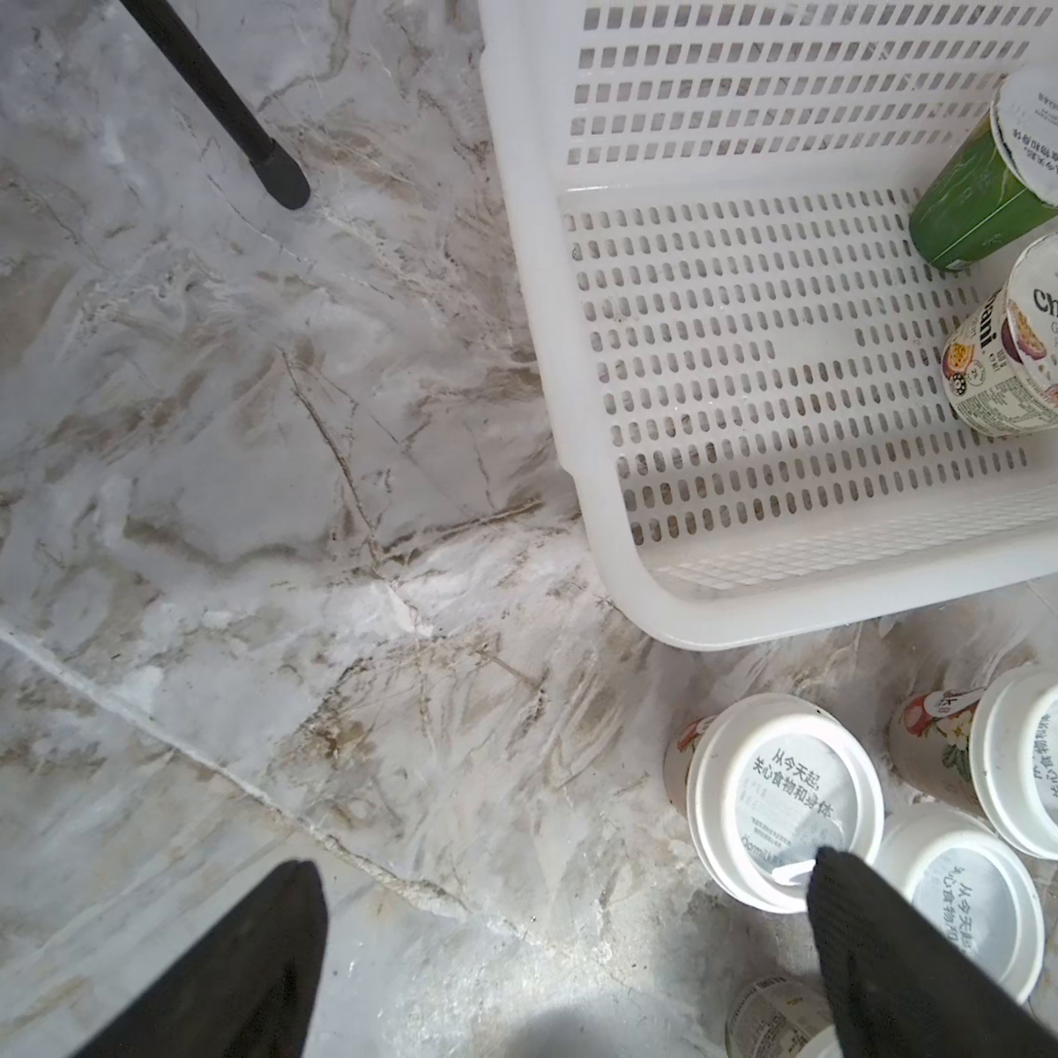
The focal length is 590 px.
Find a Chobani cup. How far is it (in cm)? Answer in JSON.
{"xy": [1033, 163], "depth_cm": 27.3}
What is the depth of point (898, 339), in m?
0.329
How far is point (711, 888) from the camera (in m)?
0.273
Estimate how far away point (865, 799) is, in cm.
21.3
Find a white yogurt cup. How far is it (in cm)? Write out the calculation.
Pixel: (769, 773)
Opposite edges: (694, 843), (868, 757)
Size in pixels = sqrt((868 - 694)**2 + (843 - 757)**2) = 194 px
Actual size ~ 6.9 cm
Distance = focal length * actual size / size in pixels = 590 * 6.9 / 194 = 21.0 cm
